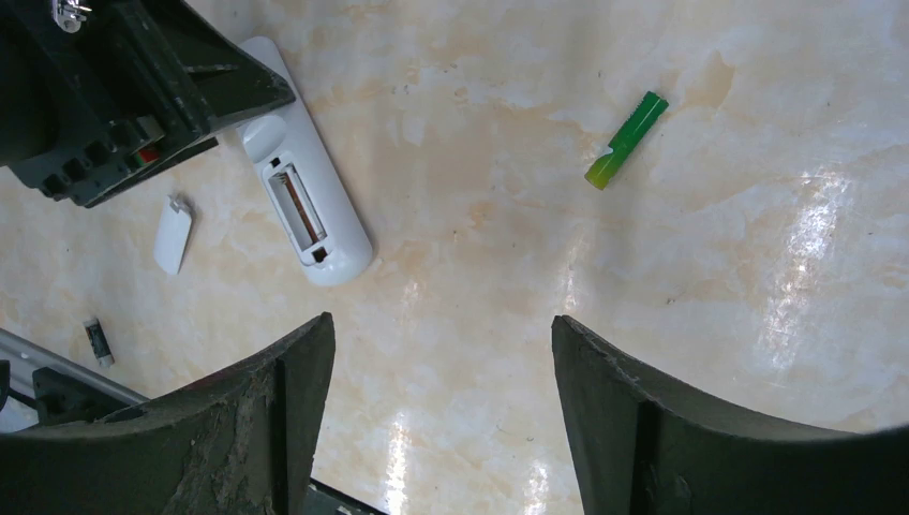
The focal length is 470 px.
Prompt: Check whether the small dark battery near <92, 326> sits less than 10 in away from the jaw tips.
Response: Nope.

Prompt: Horizontal alignment with the green battery near <652, 106> requires moving which way, left or right?
Response: Right.

Prompt: How deep is the green battery near <652, 106> relative to the fingertips, in the gripper's pointing direction?
Response: 3.4 in.

